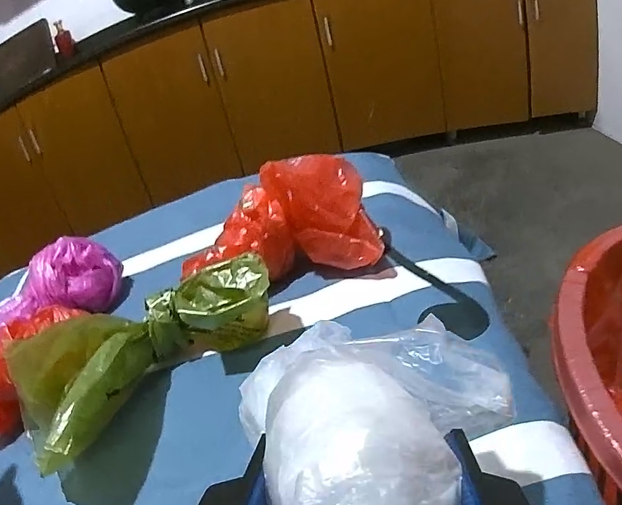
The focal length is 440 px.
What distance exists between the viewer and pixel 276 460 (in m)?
0.09

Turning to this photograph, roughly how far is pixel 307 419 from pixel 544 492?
106 millimetres

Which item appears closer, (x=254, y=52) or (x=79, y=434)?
(x=79, y=434)

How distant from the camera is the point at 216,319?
232mm

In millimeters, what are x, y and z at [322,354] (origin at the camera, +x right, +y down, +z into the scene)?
(3, 27, 116)

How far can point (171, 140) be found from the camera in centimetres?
150.9

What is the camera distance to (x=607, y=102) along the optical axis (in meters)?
1.48

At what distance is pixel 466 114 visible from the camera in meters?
1.58

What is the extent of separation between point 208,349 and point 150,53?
1411 mm

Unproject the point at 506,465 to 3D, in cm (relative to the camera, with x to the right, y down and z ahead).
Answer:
(7.3, 7.9, 14.1)

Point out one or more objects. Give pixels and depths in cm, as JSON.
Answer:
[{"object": "olive bag", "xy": [136, 354], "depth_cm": 22.8}, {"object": "pink bag", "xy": [75, 276], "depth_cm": 30.9}, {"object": "white plastic bag", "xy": [358, 476], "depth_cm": 8.0}]

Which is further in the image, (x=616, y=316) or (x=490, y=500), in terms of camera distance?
(x=616, y=316)

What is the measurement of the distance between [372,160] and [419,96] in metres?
1.24

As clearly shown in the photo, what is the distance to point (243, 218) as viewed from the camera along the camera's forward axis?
10.79 inches

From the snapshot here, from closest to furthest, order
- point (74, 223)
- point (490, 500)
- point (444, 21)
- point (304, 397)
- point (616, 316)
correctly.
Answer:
point (490, 500) < point (304, 397) < point (616, 316) < point (444, 21) < point (74, 223)

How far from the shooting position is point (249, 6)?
1.30 m

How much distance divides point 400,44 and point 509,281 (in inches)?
37.22

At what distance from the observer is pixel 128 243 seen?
413 millimetres
